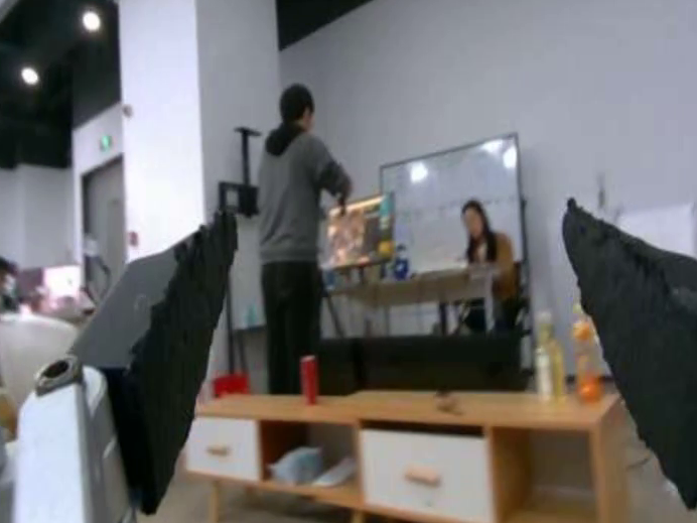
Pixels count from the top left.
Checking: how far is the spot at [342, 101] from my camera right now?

5.412 meters

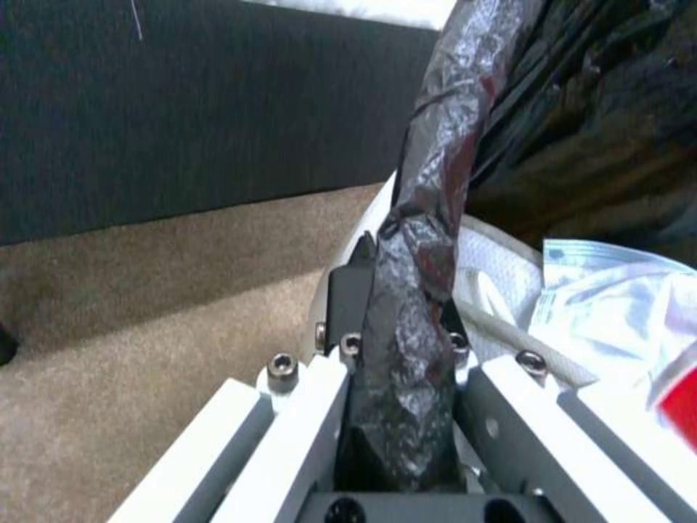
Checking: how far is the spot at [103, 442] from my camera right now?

0.366 meters

